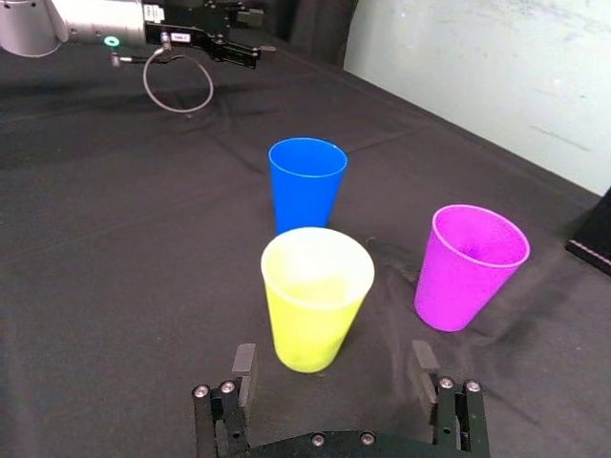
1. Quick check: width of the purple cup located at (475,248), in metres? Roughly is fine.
0.06 m.
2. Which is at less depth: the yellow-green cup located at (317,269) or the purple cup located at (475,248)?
The yellow-green cup.
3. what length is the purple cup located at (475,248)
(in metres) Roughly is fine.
0.09 m.
